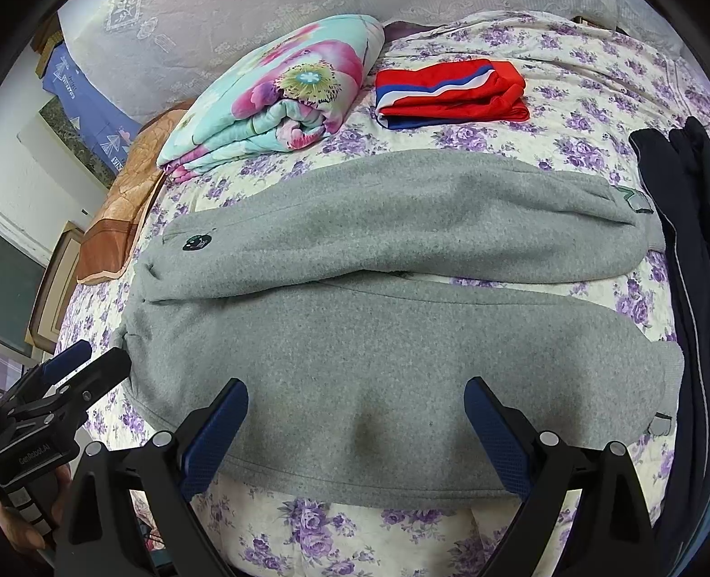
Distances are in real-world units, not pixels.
dist the spot at pixel [418, 220] to the spot at pixel [475, 322]: 9.3 centimetres
the spot at pixel [476, 261] camera range: 20.6 centimetres
sensor-to-spot at pixel [299, 278] distance: 22.9 centimetres
